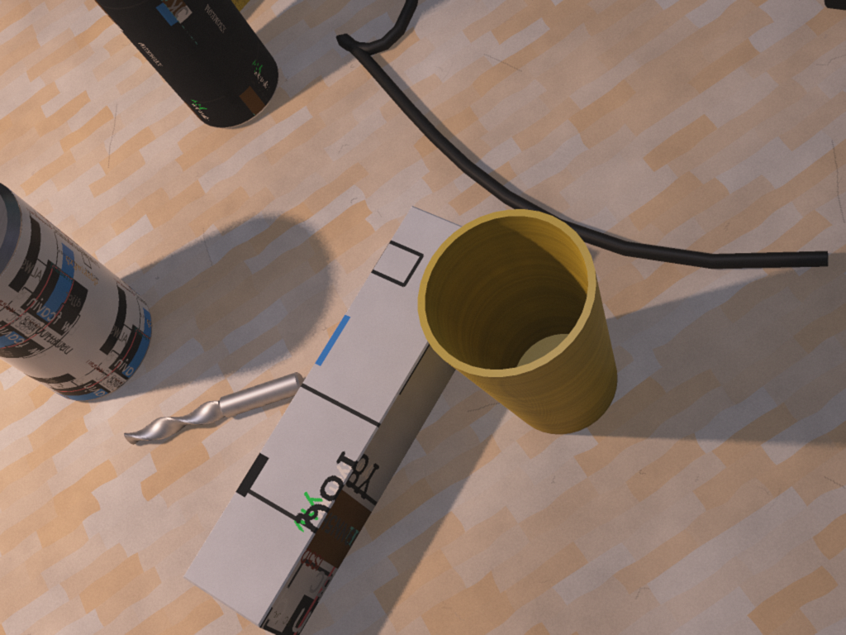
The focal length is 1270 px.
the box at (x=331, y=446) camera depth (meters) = 0.55
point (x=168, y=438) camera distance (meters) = 0.63
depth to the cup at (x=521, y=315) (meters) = 0.56
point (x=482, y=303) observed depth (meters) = 0.54
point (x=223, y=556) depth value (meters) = 0.55
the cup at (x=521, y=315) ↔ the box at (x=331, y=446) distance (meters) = 0.10
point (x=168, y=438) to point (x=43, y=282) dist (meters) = 0.10
